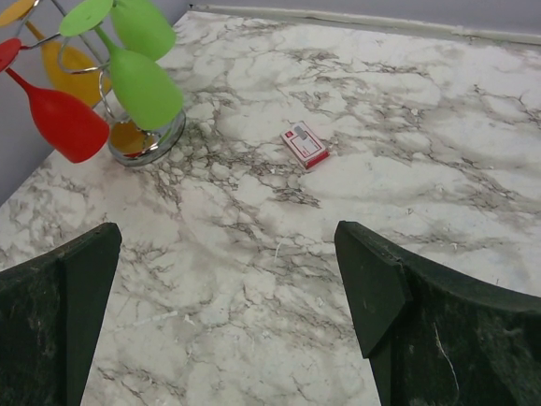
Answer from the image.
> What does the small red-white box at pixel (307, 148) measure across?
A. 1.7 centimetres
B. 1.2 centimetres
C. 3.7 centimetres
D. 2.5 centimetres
C. 3.7 centimetres
